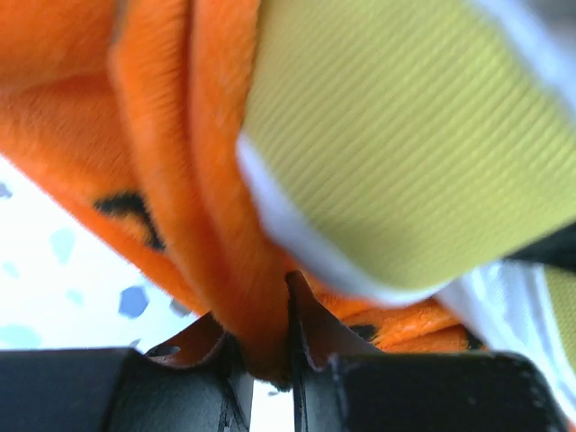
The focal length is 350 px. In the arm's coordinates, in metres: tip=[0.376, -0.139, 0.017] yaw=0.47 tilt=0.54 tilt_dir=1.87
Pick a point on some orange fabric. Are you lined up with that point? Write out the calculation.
Orange fabric: pixel (96, 67)
Where the gripper would land: (274, 276)
Offset right in the image ~ -0.055 m
Offset up in the image ~ 0.080 m
Image right, in the arm's axes = (cos(yaw), sin(yaw)) = (cos(0.47), sin(0.47)) = (0.892, 0.453)
Image up, in the arm's axes = (-sin(yaw), cos(yaw)) = (-0.453, 0.892)
Move = offset right * image right + offset up * image up = -0.055 * (0.892, 0.453) + 0.080 * (-0.453, 0.892) = (-0.085, 0.046) m
Target = tip + move = (0.376, -0.139) + (-0.085, 0.046) = (0.291, -0.093) m
Distance to move = sqrt((-0.085)**2 + 0.046**2) = 0.097 m
Lined up (within 0.02 m)? 0.097 >= 0.02, so no
